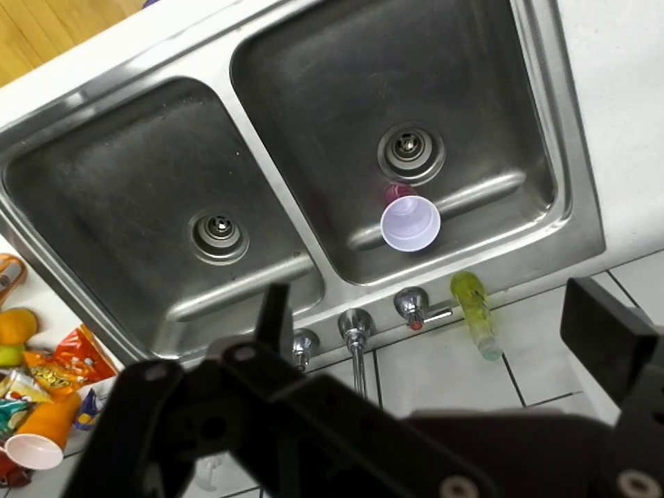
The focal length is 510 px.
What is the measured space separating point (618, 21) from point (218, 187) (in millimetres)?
616

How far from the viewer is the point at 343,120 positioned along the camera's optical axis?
31.46 inches

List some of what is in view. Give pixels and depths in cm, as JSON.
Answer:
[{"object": "purple cup", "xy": [410, 223], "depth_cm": 80.0}, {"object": "double sink", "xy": [259, 146], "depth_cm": 68.7}]

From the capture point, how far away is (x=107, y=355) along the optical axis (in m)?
0.895

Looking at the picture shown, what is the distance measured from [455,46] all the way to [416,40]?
0.058 meters

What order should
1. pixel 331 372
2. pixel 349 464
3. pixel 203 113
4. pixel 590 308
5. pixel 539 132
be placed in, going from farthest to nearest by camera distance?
pixel 331 372 > pixel 203 113 > pixel 539 132 > pixel 590 308 > pixel 349 464

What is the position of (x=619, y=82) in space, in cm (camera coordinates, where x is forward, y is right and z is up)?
(65.6, 37.1, 21.5)

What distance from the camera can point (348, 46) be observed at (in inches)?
29.18

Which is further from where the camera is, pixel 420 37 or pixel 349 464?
pixel 420 37

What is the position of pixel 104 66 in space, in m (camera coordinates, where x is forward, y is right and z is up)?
(0.626, -0.281, 0.225)

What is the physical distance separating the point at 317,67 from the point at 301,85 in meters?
0.036

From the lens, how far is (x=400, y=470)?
7.3 cm

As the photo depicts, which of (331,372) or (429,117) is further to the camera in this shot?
(331,372)

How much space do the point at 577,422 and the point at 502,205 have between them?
791 millimetres

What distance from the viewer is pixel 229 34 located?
2.019 ft

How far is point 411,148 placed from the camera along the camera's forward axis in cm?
82.7

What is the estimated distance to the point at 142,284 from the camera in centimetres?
96.2

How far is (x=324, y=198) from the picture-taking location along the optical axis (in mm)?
861
